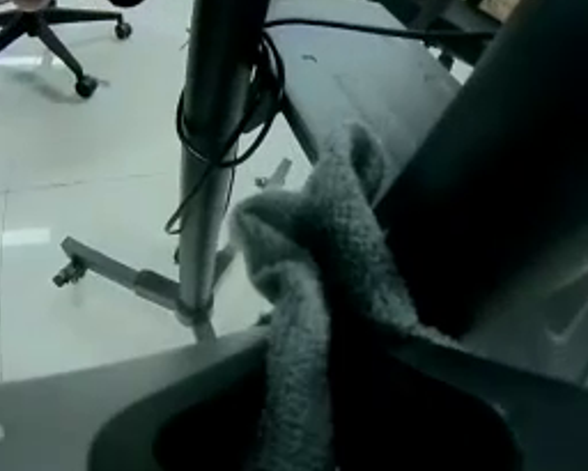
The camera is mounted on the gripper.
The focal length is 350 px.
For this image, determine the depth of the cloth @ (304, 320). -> The depth is 10.4 centimeters.
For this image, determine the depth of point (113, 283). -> The depth is 73.0 centimeters.
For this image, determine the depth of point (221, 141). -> The depth is 28.4 centimeters.
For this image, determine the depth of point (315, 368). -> The depth is 10.2 centimeters.
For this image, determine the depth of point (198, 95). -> The depth is 24.9 centimeters.
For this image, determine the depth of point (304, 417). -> The depth is 9.9 centimeters.
